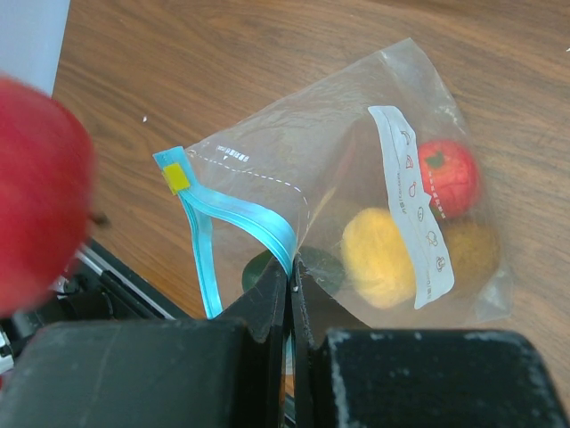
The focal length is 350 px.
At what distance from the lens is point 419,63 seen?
32.4cm

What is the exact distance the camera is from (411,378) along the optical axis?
30mm

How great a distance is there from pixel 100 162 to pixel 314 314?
55.7 centimetres

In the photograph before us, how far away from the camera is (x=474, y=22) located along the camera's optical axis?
0.30 metres

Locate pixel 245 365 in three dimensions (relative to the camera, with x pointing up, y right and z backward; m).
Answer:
(-0.016, -0.005, -0.039)

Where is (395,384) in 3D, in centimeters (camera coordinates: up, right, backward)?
(-1.4, 0.9, -3.0)

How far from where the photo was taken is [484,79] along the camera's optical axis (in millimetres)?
303

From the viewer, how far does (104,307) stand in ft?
1.72

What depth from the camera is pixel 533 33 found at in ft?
0.93

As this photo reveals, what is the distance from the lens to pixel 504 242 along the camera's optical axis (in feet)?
1.01

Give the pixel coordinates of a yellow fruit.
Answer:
(379,255)

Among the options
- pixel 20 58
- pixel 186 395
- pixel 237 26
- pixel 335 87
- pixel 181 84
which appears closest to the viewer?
pixel 186 395

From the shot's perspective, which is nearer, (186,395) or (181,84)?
(186,395)

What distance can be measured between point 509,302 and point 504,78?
0.642 ft

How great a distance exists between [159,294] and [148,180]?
0.17 metres

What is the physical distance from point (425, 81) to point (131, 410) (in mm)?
355

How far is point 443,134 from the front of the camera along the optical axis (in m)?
0.31

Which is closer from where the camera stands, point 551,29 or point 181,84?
point 551,29
